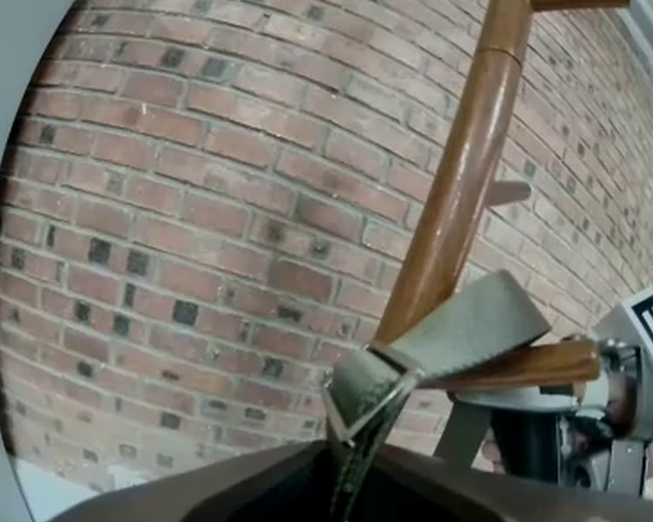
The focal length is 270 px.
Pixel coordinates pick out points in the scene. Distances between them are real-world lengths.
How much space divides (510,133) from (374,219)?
383 millimetres

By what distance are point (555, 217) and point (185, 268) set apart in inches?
32.30

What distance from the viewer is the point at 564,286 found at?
0.585m

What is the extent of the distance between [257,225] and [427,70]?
439 mm

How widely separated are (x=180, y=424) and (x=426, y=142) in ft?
2.387

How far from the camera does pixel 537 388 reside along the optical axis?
0.122 m

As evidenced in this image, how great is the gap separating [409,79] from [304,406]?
2.184ft

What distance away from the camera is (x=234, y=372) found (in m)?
0.455

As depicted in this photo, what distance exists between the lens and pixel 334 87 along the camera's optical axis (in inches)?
17.51

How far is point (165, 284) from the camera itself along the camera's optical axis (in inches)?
16.64

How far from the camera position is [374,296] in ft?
1.611

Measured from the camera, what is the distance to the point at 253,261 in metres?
0.447

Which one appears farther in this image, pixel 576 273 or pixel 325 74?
pixel 576 273

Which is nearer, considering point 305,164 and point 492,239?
point 305,164

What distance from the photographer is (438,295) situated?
0.141m

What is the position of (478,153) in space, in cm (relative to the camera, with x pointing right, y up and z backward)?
(8.2, 6.2, -13.6)

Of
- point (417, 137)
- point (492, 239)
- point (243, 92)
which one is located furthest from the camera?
point (492, 239)

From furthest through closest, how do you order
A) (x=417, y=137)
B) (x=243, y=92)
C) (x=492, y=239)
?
(x=492, y=239) > (x=417, y=137) > (x=243, y=92)

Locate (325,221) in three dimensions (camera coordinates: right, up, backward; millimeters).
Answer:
(-2, 68, -464)

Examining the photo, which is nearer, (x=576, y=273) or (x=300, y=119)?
(x=300, y=119)

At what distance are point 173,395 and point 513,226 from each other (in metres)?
0.794

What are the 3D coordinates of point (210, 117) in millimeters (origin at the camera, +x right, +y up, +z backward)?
(-187, 240, -414)

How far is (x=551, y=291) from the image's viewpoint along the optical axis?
57.6cm
